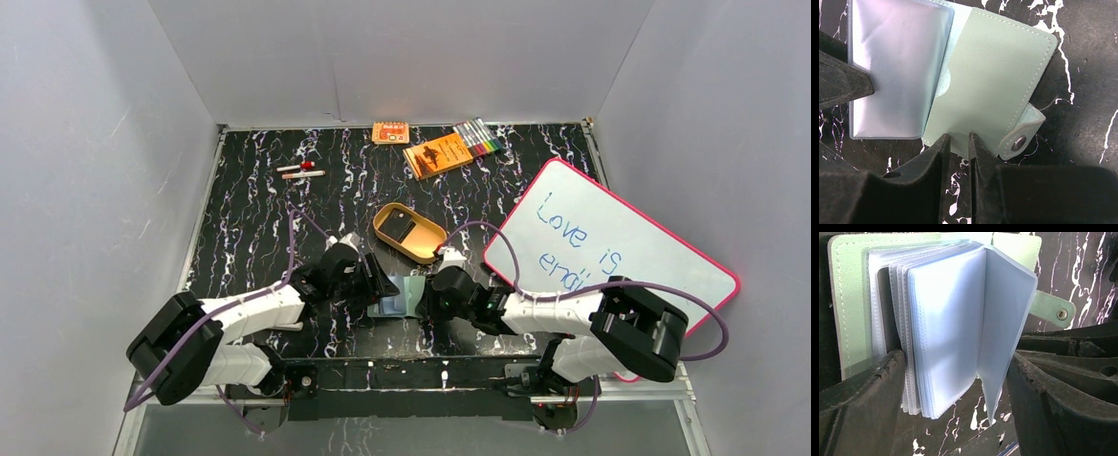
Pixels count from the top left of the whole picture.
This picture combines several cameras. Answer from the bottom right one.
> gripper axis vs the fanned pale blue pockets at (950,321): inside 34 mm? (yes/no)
yes
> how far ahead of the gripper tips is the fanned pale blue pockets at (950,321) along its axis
0.5 in
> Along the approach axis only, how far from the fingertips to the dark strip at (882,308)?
0.3 in
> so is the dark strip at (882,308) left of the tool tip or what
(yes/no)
yes
